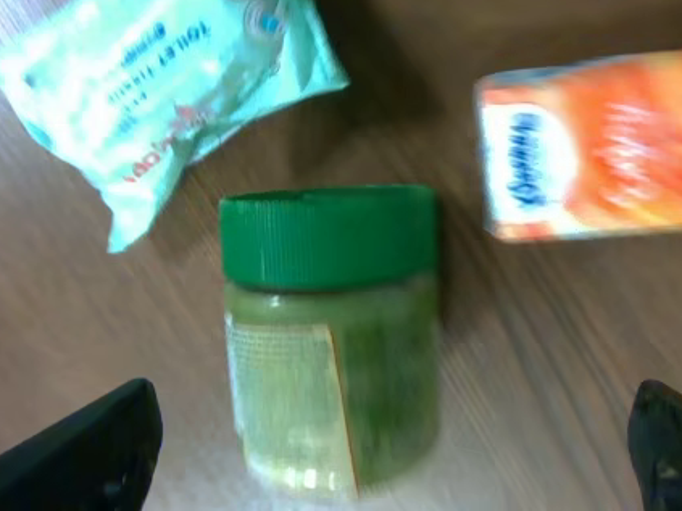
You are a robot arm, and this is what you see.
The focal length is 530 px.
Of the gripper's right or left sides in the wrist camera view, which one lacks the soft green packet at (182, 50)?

right

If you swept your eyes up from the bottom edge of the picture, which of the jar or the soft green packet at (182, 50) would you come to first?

the jar

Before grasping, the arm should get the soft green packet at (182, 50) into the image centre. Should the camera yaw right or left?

left

